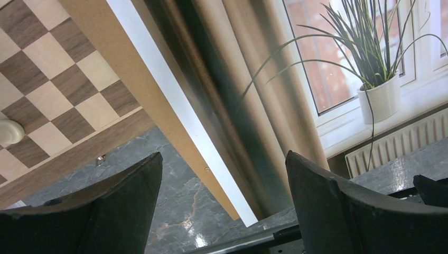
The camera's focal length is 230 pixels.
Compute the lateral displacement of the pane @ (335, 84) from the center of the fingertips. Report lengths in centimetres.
11.2 cm right to line up with the pane @ (335, 84).

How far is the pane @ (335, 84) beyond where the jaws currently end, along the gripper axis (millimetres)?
101 mm.

